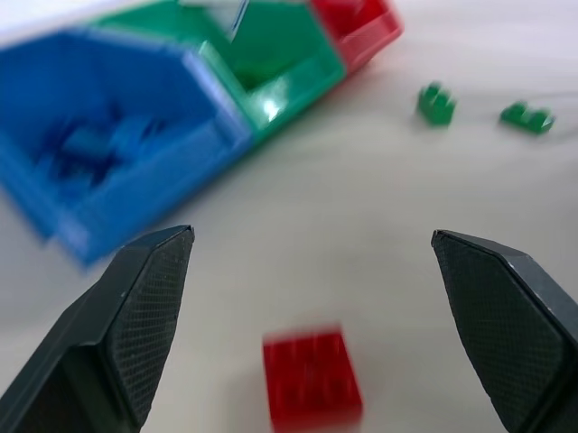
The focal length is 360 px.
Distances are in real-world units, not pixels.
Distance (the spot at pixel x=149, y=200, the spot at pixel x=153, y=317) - 122 millimetres
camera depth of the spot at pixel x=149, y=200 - 181 millimetres
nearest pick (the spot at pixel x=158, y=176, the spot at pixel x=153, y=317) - the spot at pixel x=153, y=317
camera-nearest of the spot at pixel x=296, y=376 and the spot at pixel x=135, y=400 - the spot at pixel x=135, y=400
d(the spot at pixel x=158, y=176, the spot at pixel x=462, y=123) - 235 millimetres
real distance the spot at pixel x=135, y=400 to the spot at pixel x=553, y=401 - 74 millimetres
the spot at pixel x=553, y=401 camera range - 61 millimetres
